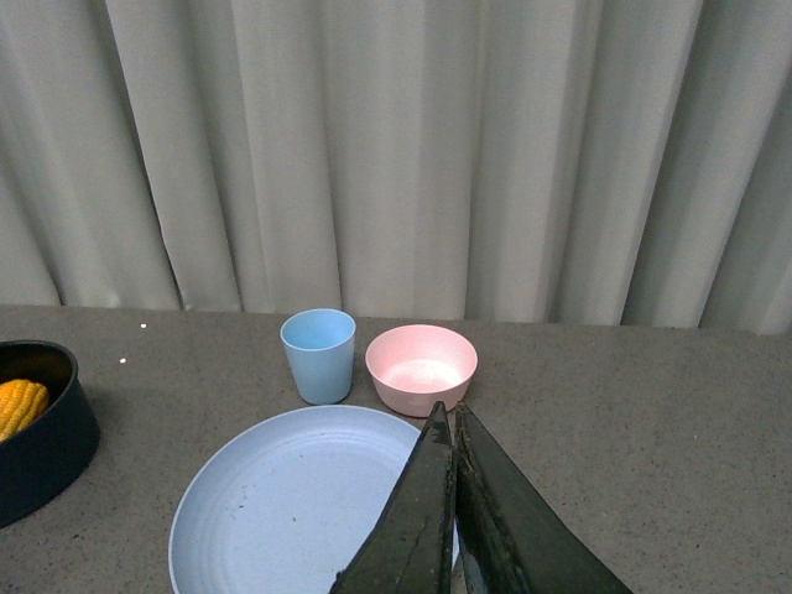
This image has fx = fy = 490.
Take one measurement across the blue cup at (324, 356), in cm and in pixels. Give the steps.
Actual span ≈ 6.6 cm
Opposite edges: (287, 356), (353, 356)
Span in the image = 353 - 287 = 66 px
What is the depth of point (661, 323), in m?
0.679
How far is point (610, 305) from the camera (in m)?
0.663
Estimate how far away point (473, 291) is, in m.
0.691
